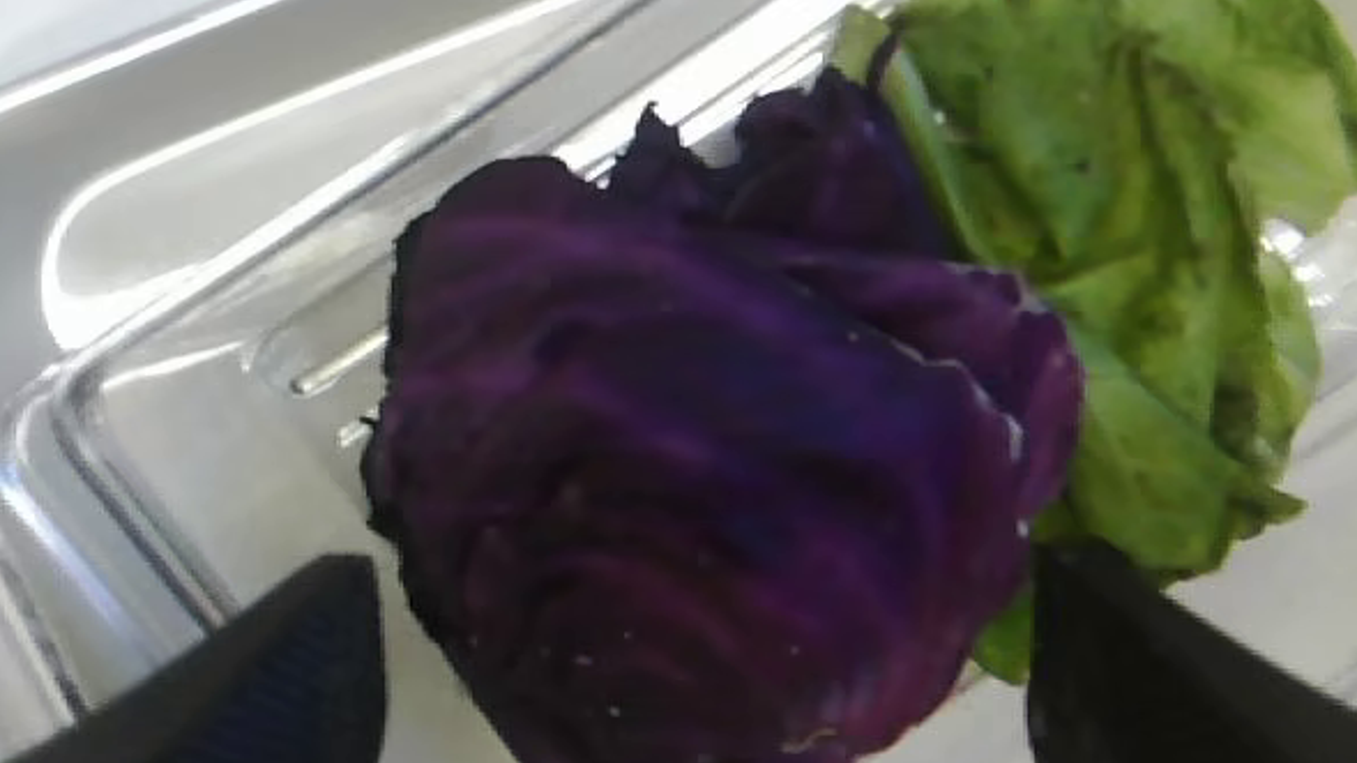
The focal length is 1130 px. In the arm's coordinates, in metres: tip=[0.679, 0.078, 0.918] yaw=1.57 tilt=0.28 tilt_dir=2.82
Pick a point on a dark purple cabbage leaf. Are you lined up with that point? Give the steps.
Dark purple cabbage leaf: pixel (710, 473)
Going straight down, the gripper lands at: (685, 551)
Error right in the image: about 0.003 m
Error up in the image: about 0.011 m
Image right, in the arm's axes = (cos(yaw), sin(yaw)) = (cos(1.57), sin(1.57)) = (0.001, 1.000)
Image up, in the arm's axes = (-sin(yaw), cos(yaw)) = (-1.000, 0.001)
Move = error right * image right + error up * image up = 0.003 * (0.001, 1.000) + 0.011 * (-1.000, 0.001) = (-0.011, 0.003) m
New position = tip + move = (0.679, 0.078) + (-0.011, 0.003) = (0.668, 0.081) m
Length of the move = sqrt((-0.011)^2 + 0.003^2) = 0.011 m
Lined up (within 0.02 m)? 0.011 < 0.02, so yes
